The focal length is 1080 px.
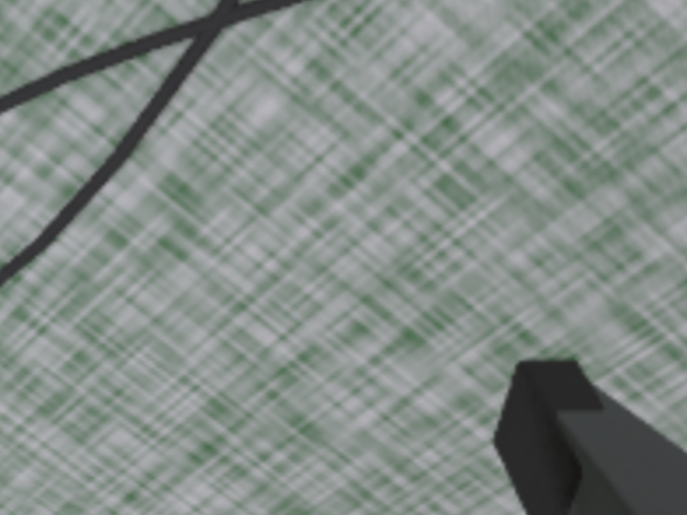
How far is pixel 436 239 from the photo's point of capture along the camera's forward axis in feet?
0.974

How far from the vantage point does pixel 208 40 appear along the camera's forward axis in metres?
0.258

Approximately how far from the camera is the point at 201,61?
265 millimetres

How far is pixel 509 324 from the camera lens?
0.312 meters

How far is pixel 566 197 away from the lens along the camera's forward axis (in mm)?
292
